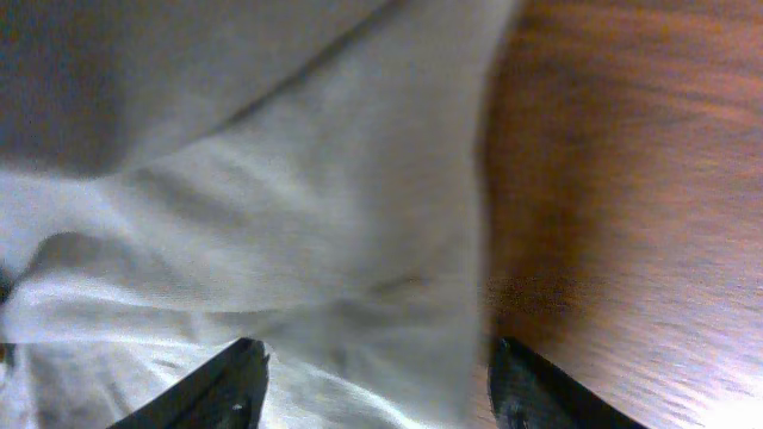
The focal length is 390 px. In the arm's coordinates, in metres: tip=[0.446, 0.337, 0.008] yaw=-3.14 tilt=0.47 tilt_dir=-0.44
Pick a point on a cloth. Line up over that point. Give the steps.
Cloth: at (240, 174)
Spot straight below the gripper: (399, 327)
Error right in the picture: about -0.053 m
Error up in the picture: about 0.040 m
Picture right, in the arm's axes = (cos(yaw), sin(yaw)) = (cos(-3.14), sin(-3.14)) = (-1.000, -0.002)
Picture up, in the arm's axes = (-sin(yaw), cos(yaw)) = (0.002, -1.000)
Move = error right * picture right + error up * picture up = -0.053 * (-1.000, -0.002) + 0.040 * (0.002, -1.000) = (0.053, -0.040) m
Goal = tip + move = (0.446, 0.337) + (0.053, -0.040) = (0.499, 0.297) m
Distance to move = sqrt(0.053^2 + (-0.040)^2) = 0.066 m
Lined up before moving (within 0.02 m)? 0.066 >= 0.02, so no
